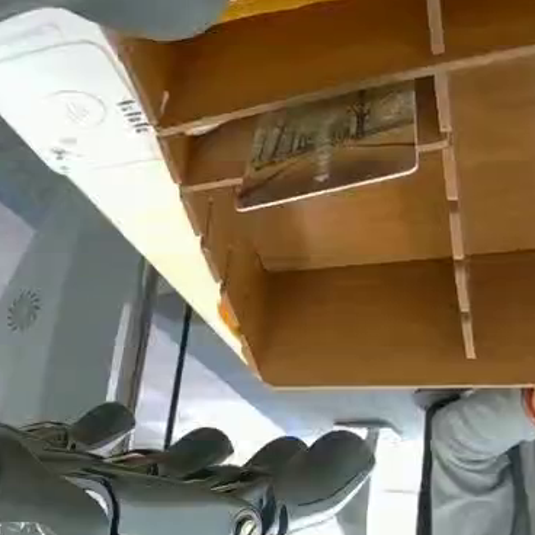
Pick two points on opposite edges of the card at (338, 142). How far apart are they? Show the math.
True size ≈ 5.6 cm
Endpoints: (247, 163), (414, 126)
Apparent size = √((414 − 247)² + (163 − 126)²) = 171 px
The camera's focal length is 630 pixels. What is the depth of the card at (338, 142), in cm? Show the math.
Depth = focal length × true size ÷ apparent size = 630 × 5.6 ÷ 171 = 20.6 cm
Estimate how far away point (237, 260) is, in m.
0.307
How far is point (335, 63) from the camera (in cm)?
21.1
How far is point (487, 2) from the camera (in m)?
0.191
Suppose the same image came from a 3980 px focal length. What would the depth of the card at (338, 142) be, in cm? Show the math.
Depth = focal length × true size ÷ apparent size = 3980 × 5.6 ÷ 171 = 130.3 cm
